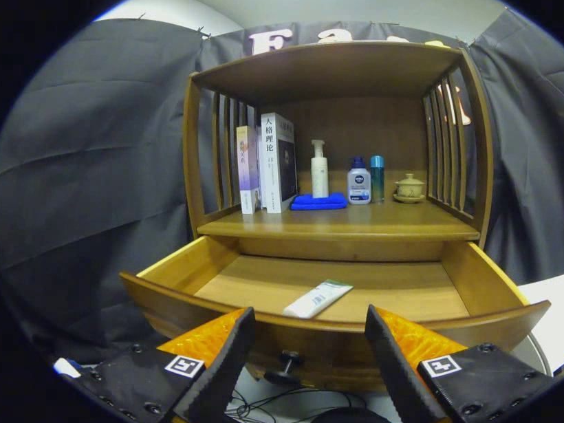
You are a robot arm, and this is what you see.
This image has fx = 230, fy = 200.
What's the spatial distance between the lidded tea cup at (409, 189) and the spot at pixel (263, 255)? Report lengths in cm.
41.5 cm.

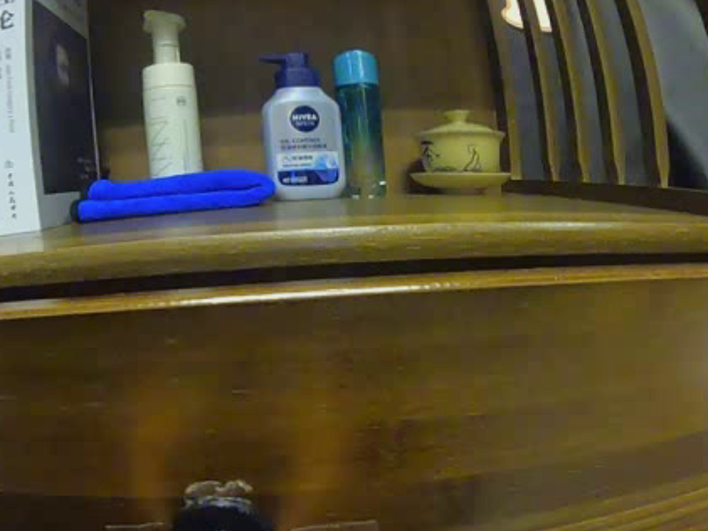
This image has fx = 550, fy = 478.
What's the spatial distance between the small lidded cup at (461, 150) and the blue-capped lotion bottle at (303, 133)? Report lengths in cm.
13.1 cm.

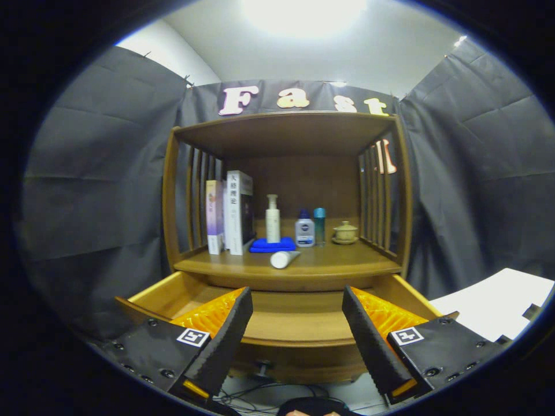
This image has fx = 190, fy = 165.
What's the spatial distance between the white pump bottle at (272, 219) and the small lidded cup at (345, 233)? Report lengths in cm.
24.0 cm.

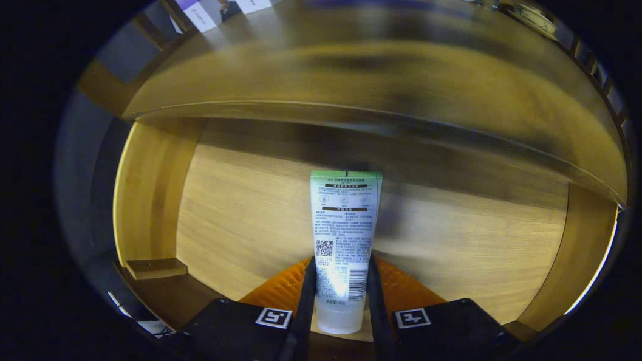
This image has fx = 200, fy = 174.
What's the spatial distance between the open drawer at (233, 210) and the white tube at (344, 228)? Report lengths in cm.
14.1 cm.

